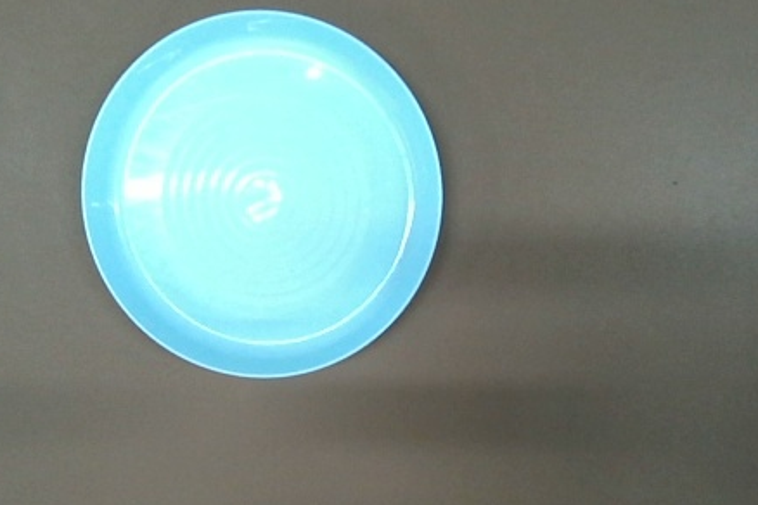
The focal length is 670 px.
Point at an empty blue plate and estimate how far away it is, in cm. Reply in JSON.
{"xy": [262, 194], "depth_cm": 35.6}
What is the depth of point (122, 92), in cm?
33.7
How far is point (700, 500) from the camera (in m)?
0.38
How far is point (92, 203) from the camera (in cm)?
34.7
